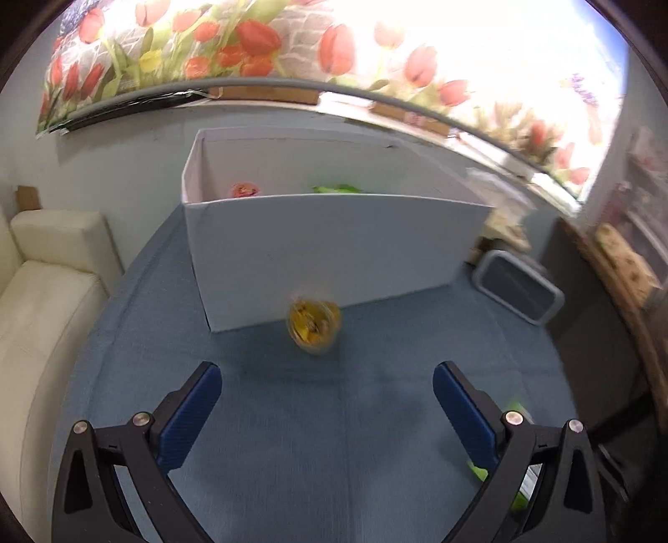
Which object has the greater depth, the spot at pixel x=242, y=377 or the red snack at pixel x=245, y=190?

the red snack at pixel x=245, y=190

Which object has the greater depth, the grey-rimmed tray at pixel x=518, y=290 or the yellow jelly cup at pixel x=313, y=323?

the grey-rimmed tray

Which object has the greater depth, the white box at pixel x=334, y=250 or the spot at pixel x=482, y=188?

the spot at pixel x=482, y=188

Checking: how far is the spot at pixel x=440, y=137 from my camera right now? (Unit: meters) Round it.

0.49 m

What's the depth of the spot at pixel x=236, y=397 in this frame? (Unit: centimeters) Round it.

17 cm

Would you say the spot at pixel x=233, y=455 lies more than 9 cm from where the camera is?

yes

